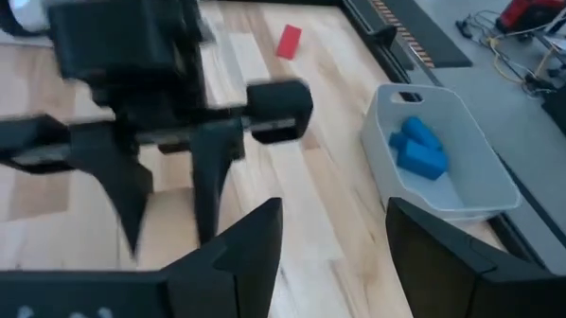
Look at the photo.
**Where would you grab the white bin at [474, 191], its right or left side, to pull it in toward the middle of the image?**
left

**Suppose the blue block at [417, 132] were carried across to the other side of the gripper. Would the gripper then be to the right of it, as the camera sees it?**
yes

